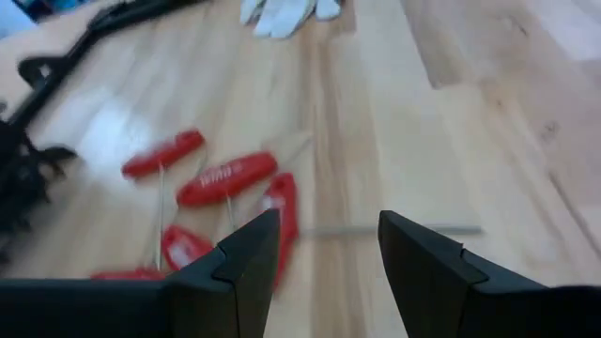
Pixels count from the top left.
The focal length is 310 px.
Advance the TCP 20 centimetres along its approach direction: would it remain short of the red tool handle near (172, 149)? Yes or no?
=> no
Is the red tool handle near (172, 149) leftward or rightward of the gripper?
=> left
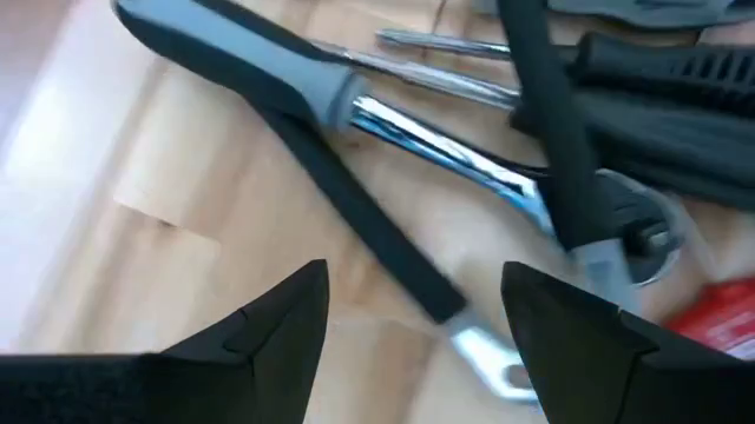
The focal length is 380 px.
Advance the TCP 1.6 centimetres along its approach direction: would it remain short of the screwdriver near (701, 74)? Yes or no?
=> yes
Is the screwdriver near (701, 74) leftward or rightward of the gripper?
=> right
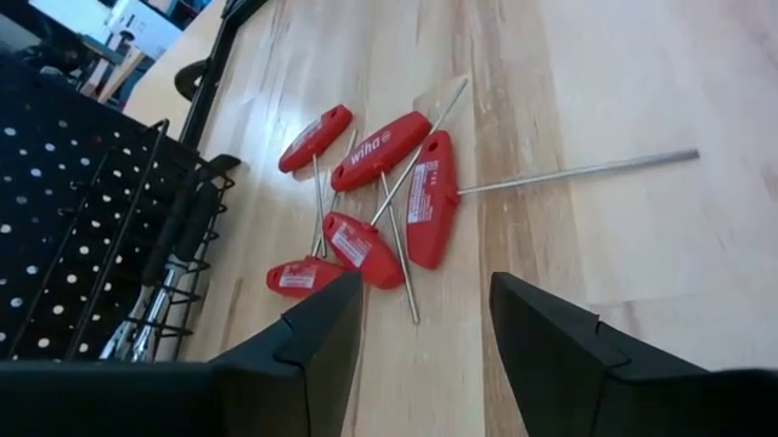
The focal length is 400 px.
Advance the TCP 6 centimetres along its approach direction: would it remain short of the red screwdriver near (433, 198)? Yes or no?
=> yes
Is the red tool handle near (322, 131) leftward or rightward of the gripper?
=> left
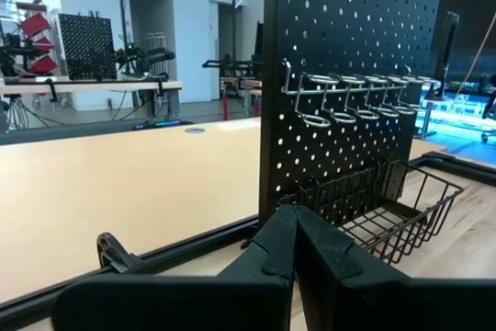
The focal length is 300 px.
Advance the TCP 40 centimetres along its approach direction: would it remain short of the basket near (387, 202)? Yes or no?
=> no
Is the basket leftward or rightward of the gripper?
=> right
